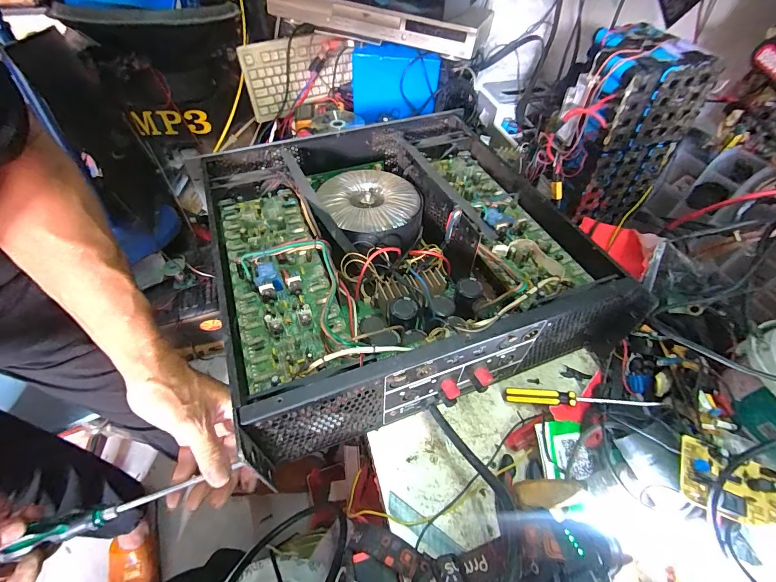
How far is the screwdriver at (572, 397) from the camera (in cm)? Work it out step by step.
Edges: (502, 393), (664, 405)
Real size across the view ≈ 18.9 cm
Size in the image = √((664 − 502)² + (405 − 393)²) = 162 px
Focal length ≈ 360 px
Depth = focal length × real size ÷ size in the image = 360 × 18.9 ÷ 162 = 42.0 cm
